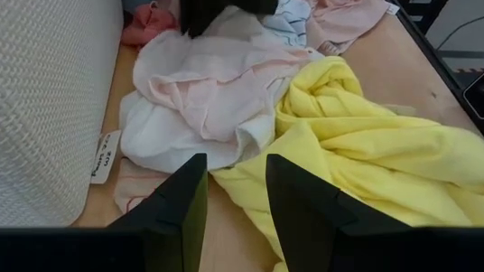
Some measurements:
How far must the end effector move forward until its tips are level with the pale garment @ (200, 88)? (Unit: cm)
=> About 18.6 cm.
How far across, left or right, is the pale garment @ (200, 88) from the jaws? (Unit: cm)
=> Maybe 2.2 cm to the left.
